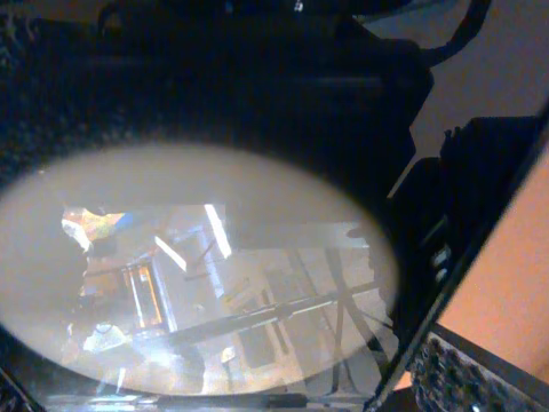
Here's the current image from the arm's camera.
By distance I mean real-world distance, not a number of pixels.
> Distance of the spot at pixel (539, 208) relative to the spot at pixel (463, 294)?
19.8 centimetres
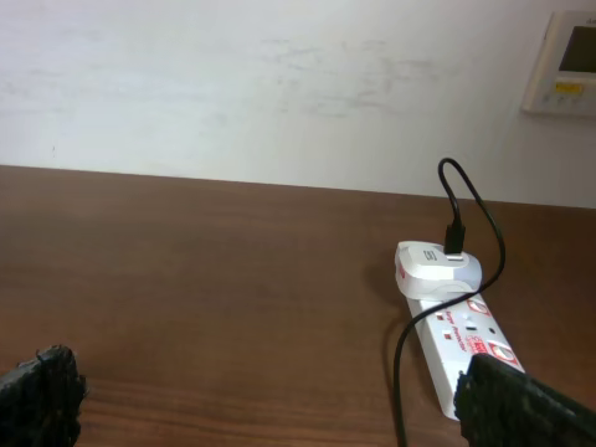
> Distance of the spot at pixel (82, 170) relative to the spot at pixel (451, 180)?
57.3 centimetres
